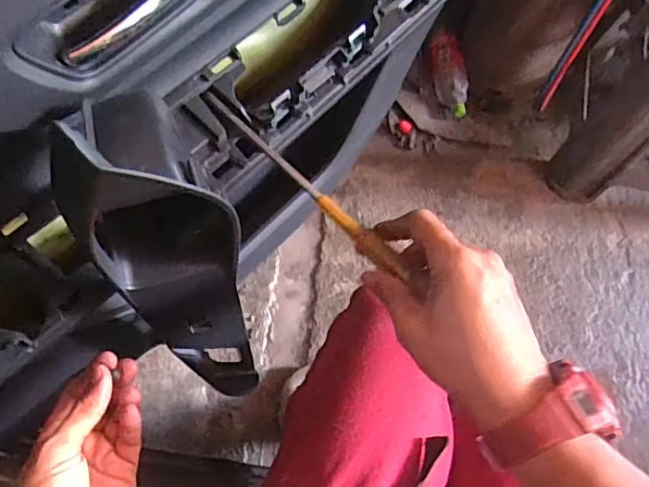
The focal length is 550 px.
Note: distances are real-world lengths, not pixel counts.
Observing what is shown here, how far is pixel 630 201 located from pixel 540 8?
548 mm

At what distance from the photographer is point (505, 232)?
54.59 inches

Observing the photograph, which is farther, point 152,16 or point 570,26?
point 570,26

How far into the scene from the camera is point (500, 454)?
0.33 m

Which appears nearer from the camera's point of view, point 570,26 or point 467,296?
point 467,296

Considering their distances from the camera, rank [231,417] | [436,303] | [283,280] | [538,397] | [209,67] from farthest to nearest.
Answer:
[283,280], [231,417], [209,67], [436,303], [538,397]

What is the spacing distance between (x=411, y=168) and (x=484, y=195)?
0.20m

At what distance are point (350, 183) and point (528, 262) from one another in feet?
1.55

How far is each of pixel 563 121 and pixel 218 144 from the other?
1262 millimetres

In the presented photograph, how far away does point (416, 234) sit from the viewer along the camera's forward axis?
38.3cm

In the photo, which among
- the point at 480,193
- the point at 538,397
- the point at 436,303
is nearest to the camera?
the point at 538,397

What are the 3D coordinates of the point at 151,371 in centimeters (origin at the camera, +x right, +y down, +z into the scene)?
(-37.6, 27.8, 116.7)

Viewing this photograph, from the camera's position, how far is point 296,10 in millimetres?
488

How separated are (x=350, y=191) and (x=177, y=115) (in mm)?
943

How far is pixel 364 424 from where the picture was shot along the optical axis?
0.49 metres

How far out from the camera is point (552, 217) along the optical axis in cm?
140.4

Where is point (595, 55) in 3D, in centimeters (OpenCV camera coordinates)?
(66.3, -46.2, 138.3)

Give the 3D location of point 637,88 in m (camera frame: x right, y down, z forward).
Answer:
(0.663, -0.330, 1.205)

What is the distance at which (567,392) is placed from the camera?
326 millimetres

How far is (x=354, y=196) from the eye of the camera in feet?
4.51

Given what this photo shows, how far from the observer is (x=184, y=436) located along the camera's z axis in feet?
3.62

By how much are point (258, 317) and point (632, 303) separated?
2.872 ft
